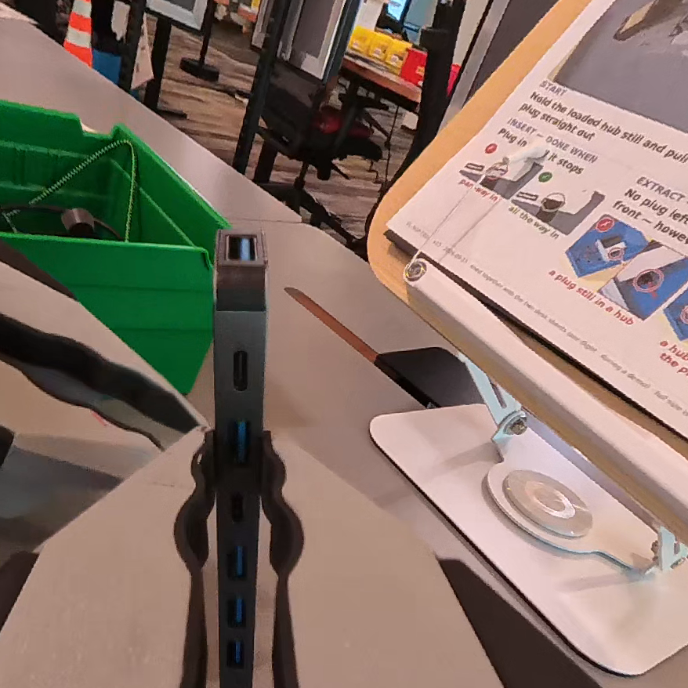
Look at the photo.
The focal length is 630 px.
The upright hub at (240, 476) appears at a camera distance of 13.1 cm.
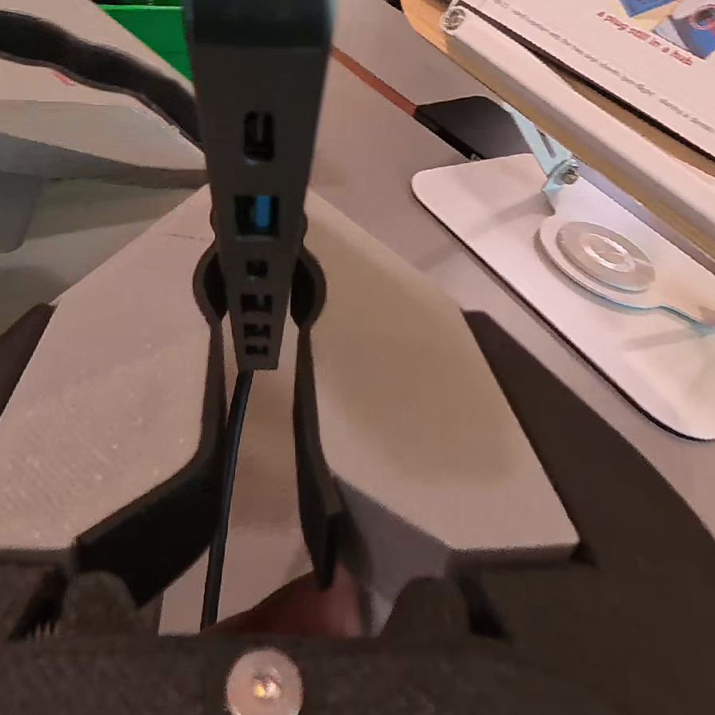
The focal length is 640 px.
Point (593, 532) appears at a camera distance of 7.4 cm.
